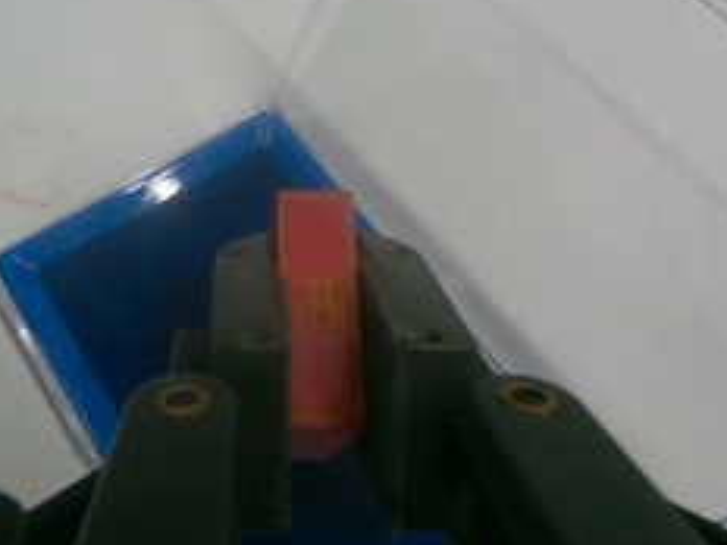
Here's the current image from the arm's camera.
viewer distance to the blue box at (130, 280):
0.155 m
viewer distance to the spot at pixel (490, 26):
0.227 m
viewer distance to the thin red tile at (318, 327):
0.092 m
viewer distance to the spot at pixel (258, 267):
0.097 m
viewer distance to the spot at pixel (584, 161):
0.210 m
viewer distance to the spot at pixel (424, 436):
0.079 m
